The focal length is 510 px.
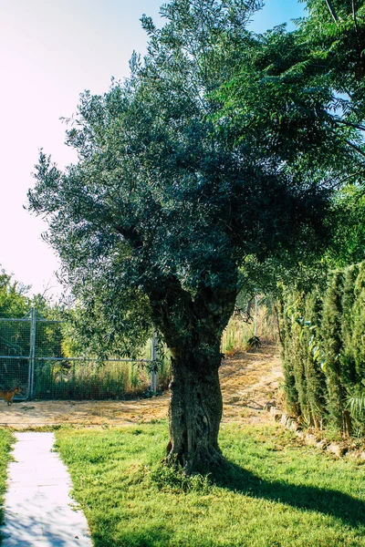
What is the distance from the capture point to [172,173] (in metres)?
5.00

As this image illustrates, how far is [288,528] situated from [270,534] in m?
0.23

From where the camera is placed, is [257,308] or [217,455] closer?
[217,455]

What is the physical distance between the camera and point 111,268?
5.10 m

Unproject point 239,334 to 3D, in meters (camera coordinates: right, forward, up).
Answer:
(1.87, 16.59, -1.99)

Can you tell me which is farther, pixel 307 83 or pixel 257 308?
pixel 257 308

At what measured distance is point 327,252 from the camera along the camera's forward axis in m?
6.57

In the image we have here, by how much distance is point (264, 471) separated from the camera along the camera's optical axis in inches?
243

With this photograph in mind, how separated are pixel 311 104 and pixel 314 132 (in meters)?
0.31

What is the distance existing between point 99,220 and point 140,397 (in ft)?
28.1

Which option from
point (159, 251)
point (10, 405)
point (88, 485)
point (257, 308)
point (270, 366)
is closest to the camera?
point (159, 251)

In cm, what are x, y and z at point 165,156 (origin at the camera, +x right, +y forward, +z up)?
(-17, 509, 118)

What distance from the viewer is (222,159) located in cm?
497

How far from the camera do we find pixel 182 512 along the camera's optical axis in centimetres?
482

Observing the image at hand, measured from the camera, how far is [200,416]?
583 cm

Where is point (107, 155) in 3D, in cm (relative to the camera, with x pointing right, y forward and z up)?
(-77, 519, 121)

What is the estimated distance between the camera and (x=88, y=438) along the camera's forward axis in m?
8.16

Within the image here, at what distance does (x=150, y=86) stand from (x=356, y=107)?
4292 mm

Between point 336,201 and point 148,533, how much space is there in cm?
586

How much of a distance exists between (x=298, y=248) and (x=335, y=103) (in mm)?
2601

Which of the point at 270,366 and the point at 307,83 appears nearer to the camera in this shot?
the point at 307,83

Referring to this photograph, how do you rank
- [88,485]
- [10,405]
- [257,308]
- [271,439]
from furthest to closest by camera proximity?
1. [257,308]
2. [10,405]
3. [271,439]
4. [88,485]

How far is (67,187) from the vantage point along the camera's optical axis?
5.30 meters
